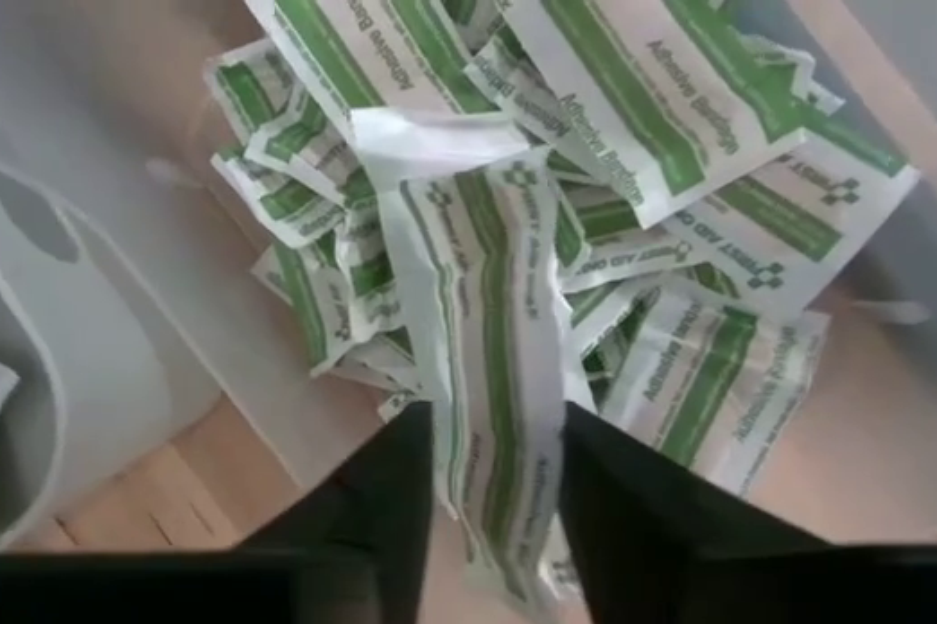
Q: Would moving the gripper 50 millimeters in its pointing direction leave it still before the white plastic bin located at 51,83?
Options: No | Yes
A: Yes
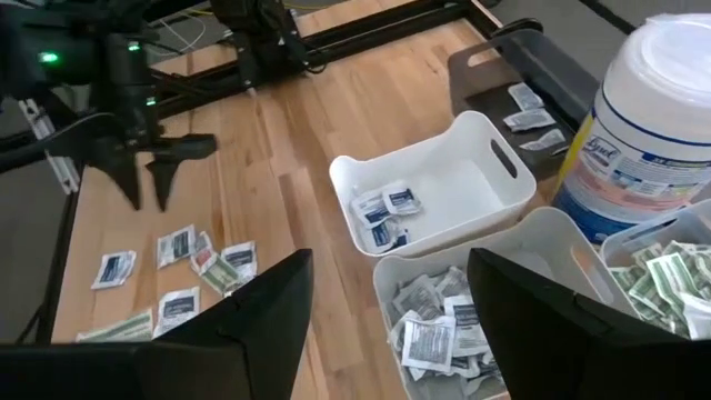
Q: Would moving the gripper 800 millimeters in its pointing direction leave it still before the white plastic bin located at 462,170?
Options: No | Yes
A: No
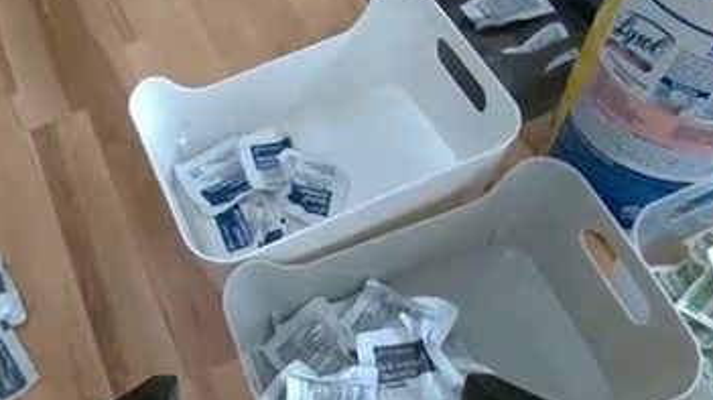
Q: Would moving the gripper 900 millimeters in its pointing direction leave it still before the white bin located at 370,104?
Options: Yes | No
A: No
